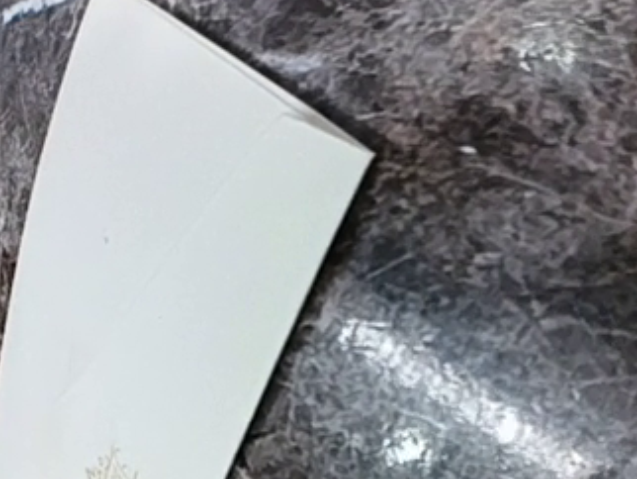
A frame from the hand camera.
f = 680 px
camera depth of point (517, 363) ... 9cm.
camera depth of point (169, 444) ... 14cm.
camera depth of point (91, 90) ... 16cm.
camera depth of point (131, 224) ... 15cm.
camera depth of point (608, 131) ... 8cm.
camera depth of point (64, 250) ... 17cm.
